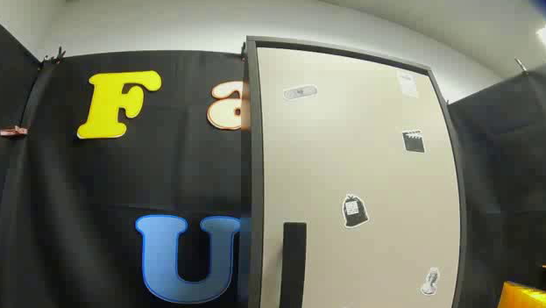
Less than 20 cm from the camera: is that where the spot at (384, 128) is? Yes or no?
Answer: No.
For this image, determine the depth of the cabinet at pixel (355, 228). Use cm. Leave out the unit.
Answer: 39.0
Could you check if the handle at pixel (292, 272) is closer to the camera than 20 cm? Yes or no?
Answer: No.
